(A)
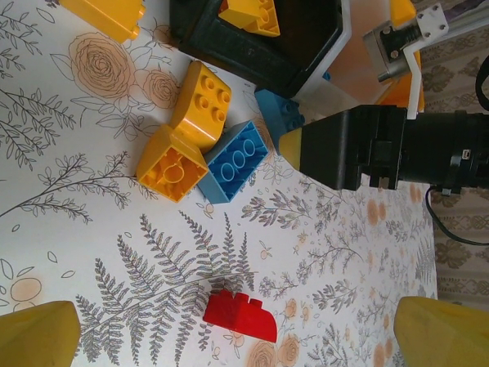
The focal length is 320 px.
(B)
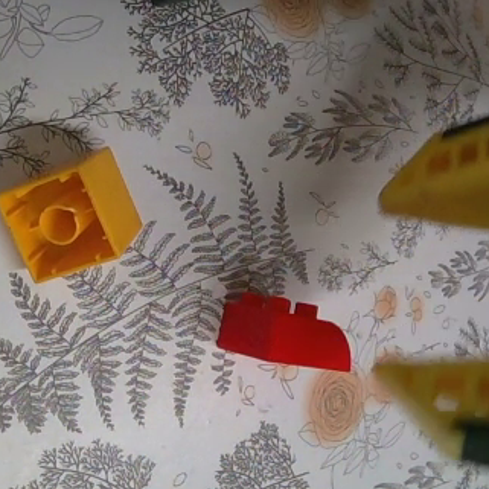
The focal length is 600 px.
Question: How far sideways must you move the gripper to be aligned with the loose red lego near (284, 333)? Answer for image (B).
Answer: 0.8 inches to the right.

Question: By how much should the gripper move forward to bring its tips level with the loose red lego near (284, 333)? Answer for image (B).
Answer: 4.4 inches.

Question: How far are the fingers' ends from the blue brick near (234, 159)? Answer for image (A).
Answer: 6.3 inches.

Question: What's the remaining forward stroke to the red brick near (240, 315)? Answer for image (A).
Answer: 3.3 inches.

